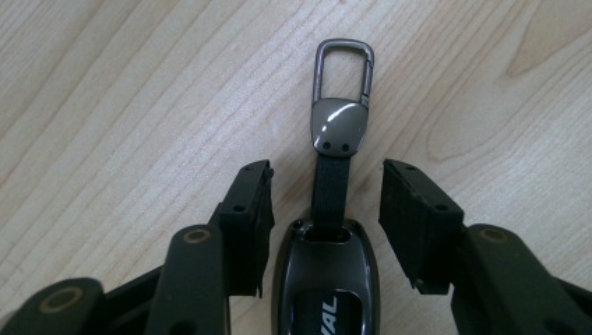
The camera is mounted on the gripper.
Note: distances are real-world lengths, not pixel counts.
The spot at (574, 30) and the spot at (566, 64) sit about 1.2 centimeters from each other.
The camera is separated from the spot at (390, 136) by 11.8 centimeters.
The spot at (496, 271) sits 5.6 centimeters from the camera.
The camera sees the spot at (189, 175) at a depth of 12.3 centimeters.
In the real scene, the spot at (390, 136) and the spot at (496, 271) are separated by 7.0 centimeters, point to point.
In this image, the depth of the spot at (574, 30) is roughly 11.0 centimeters.
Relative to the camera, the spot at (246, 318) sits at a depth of 13.1 centimeters.
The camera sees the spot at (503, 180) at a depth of 11.9 centimeters.
